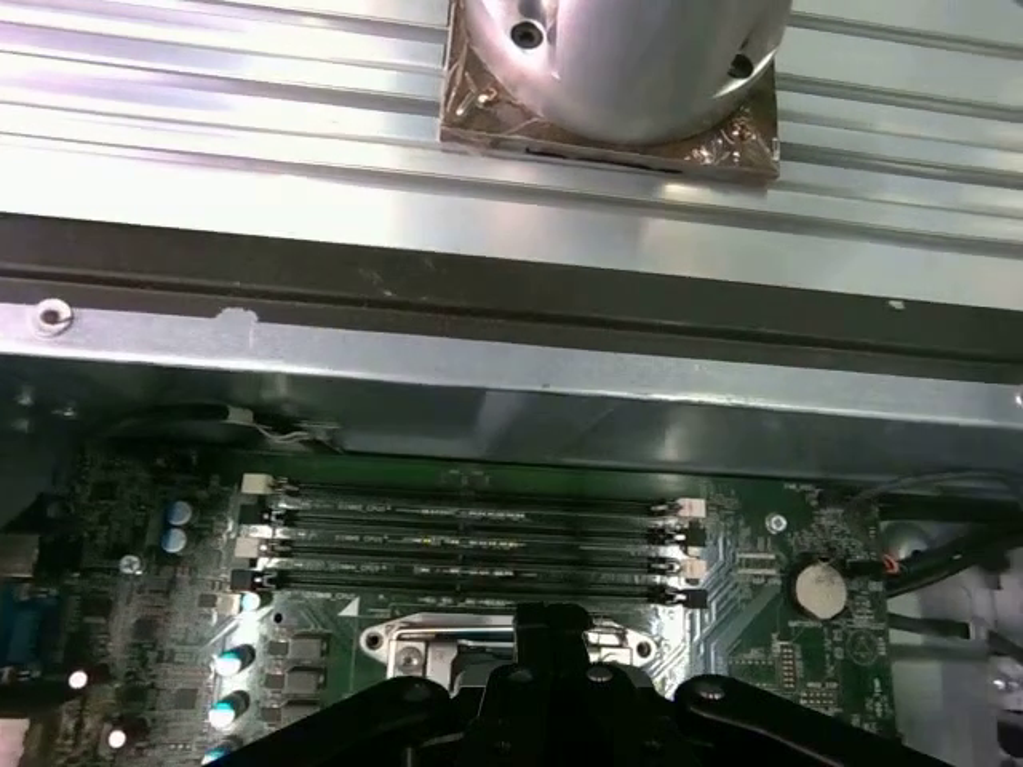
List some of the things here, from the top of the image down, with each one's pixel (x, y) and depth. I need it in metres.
- silver metal cylinder: [638, 72]; 0.249 m
- black cable: [205, 413]; 0.173 m
- black cable: [900, 507]; 0.262 m
- blue capacitor: [179, 512]; 0.208 m
- blue capacitor: [173, 540]; 0.205 m
- black cable: [924, 569]; 0.249 m
- green motherboard: [227, 600]; 0.209 m
- blue capacitor: [251, 601]; 0.205 m
- black cable: [924, 627]; 0.253 m
- blue capacitor: [234, 660]; 0.200 m
- blue capacitor: [226, 711]; 0.196 m

